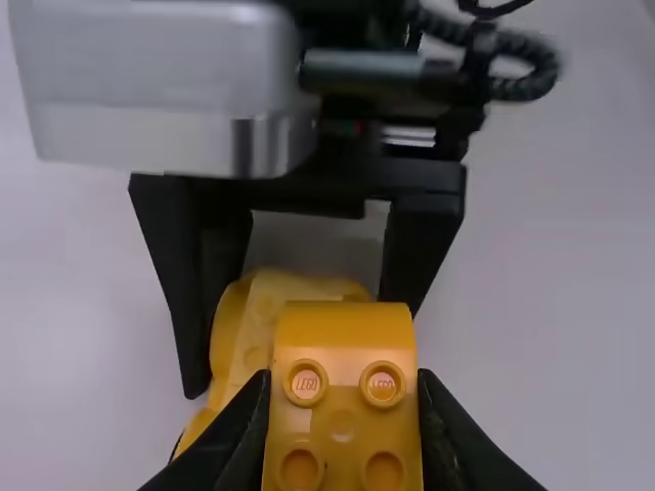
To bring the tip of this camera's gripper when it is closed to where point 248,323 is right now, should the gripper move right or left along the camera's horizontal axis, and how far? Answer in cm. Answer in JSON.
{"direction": "left", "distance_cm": 2.8}

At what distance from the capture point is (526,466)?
14.8 centimetres

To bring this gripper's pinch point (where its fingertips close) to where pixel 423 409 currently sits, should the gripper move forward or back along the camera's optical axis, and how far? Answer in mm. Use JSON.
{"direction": "back", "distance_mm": 17}

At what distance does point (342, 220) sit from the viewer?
0.667 ft

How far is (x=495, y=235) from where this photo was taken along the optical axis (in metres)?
0.201

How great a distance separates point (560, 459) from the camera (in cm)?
14.9

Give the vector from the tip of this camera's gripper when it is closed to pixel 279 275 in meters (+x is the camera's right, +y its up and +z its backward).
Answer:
(-0.019, 0.026, -0.037)

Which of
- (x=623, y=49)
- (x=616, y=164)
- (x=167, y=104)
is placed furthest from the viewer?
(x=623, y=49)

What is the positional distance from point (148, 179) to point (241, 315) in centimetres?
4.9

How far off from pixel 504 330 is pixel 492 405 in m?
0.033

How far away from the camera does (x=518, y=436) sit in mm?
153

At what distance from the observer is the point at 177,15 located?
55 mm

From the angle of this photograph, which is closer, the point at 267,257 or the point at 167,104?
the point at 167,104

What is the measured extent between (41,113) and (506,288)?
0.593ft

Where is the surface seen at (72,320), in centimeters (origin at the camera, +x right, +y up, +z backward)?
(-11.5, -3.1, -17.2)

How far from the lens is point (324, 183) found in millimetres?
111

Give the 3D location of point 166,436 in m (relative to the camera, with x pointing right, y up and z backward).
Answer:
(-0.064, -0.071, -0.150)

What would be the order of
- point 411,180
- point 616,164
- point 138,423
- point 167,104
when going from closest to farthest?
point 167,104 → point 411,180 → point 138,423 → point 616,164

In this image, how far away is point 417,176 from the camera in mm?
108

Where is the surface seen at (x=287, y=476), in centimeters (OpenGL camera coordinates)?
(-1.0, -4.5, -7.9)

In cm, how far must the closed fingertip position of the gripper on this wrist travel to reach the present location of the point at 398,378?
1.7

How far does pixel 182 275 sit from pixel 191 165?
0.069 metres

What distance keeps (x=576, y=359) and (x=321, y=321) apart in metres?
0.132

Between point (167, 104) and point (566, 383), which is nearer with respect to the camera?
point (167, 104)

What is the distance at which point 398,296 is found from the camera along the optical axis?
119 mm

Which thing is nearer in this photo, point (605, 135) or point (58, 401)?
point (58, 401)
